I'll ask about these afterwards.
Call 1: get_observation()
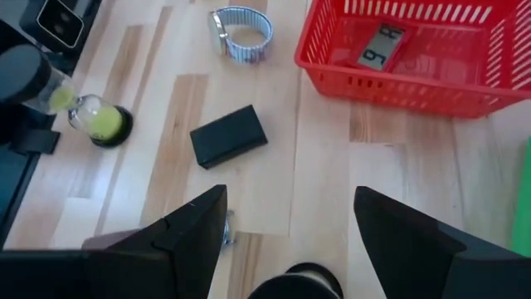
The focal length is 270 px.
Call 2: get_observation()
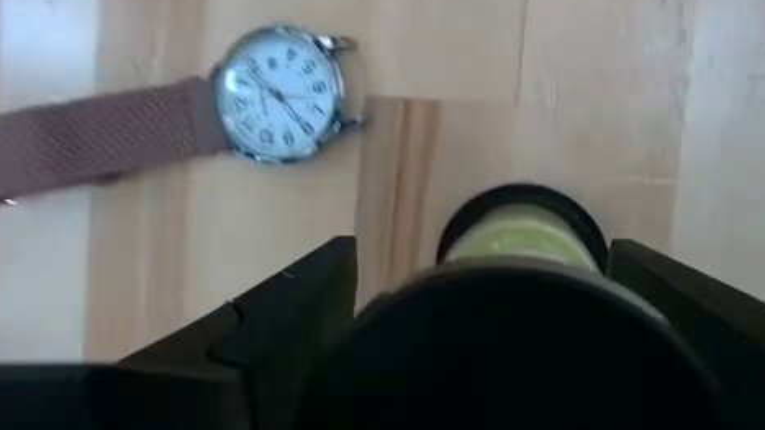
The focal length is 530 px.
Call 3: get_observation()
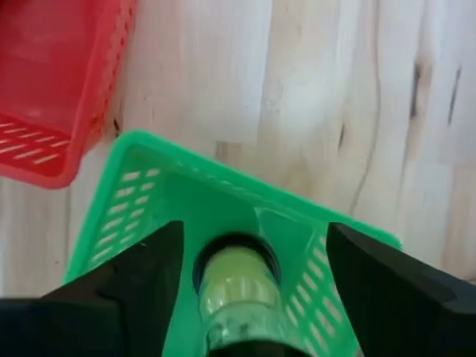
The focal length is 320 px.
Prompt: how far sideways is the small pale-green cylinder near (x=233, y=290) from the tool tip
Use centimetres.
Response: 0.8 centimetres to the left

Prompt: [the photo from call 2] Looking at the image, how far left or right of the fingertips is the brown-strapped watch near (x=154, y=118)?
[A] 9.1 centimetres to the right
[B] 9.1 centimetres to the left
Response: B

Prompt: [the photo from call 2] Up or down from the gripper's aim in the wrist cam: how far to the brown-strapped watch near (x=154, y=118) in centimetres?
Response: 1.6 centimetres up

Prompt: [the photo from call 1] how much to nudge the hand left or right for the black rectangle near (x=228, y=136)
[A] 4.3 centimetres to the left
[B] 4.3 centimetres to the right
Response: A

